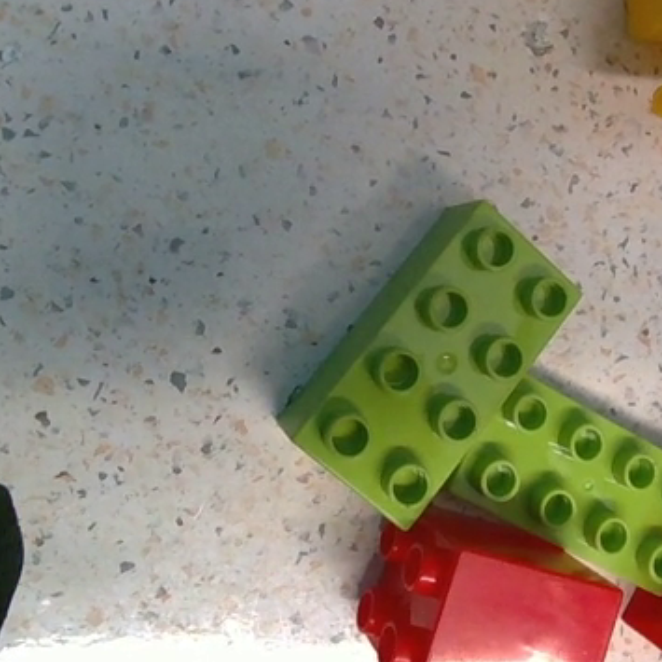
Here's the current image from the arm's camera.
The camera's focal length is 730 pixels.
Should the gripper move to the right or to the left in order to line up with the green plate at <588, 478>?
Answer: right
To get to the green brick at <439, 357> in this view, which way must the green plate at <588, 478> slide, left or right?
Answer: left
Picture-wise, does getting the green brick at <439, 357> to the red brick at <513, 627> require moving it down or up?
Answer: down
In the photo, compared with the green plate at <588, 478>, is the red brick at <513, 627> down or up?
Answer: down
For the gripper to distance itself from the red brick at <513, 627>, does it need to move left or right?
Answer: left
